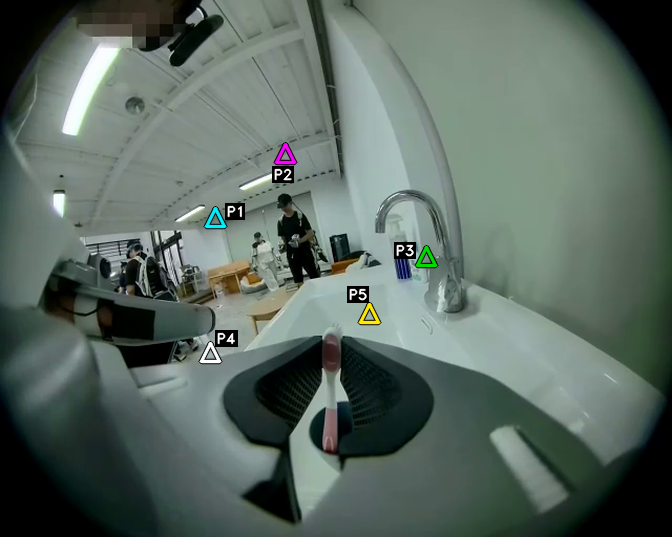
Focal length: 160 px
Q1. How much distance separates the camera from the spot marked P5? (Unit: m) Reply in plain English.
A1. Approximately 0.58 metres.

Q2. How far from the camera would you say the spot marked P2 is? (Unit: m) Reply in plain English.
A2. Depth: 2.57 metres.

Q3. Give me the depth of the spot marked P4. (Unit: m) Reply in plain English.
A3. It's roughly 1.92 metres from the lens.

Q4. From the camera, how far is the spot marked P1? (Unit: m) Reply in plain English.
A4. About 4.49 metres.

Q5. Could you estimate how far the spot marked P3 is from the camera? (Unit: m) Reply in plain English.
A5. I'd say 0.52 metres.

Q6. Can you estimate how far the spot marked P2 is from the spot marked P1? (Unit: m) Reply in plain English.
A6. That's roughly 3.69 metres.

